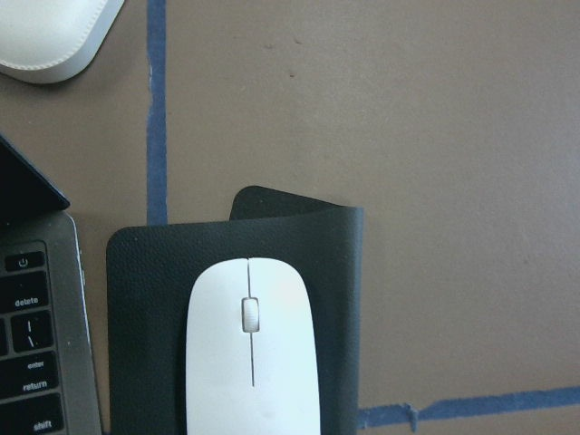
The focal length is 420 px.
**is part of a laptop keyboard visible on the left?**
yes, some of its keys show at the left edge.

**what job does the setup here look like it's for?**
it looks like a tabletop job, maybe picking up or moving an item inside a taped-off area.

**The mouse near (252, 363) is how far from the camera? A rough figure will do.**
0.19 m

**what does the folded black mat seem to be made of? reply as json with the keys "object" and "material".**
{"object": "folded black mat", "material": "leather or faux leather"}

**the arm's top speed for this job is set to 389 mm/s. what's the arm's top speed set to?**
389 mm/s

